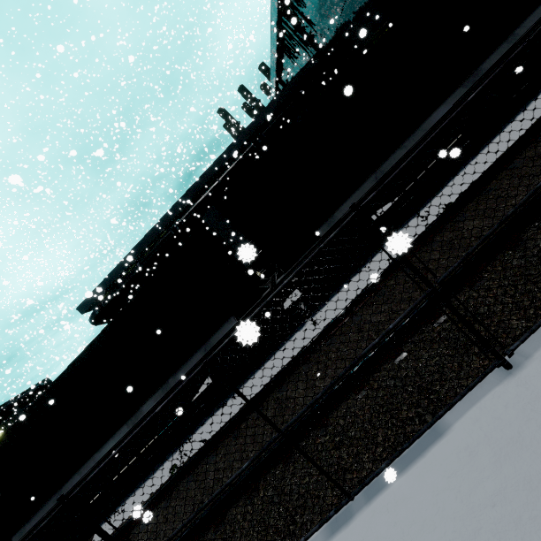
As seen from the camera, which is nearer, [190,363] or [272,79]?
[190,363]

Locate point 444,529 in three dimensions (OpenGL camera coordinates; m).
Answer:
(1.33, -1.99, -2.19)

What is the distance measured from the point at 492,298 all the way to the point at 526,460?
1.89m

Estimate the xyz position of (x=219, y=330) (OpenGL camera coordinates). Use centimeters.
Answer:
(-148, -173, -821)

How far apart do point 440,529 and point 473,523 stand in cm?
26

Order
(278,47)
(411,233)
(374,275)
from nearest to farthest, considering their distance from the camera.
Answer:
(374,275) → (411,233) → (278,47)

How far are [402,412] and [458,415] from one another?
0.61 m

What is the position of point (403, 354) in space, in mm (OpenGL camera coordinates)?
(1803, -1150, -3848)

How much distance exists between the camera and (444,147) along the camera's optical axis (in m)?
7.65

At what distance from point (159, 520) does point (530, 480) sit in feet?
22.3

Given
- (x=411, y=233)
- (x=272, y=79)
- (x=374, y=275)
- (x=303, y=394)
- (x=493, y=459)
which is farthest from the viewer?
(x=272, y=79)

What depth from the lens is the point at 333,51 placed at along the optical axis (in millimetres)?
22949

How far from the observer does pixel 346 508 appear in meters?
3.00

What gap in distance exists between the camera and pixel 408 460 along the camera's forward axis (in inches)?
113

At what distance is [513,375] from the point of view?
8.87ft

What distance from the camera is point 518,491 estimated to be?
2.03 metres

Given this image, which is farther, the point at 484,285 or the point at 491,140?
the point at 491,140

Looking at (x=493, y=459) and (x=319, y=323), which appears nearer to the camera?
(x=493, y=459)

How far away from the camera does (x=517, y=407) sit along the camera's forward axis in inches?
96.5

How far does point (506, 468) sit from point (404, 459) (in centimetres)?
95

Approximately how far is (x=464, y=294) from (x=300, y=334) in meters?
4.61

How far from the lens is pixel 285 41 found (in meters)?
26.9

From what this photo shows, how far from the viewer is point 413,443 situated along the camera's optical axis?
2842 millimetres
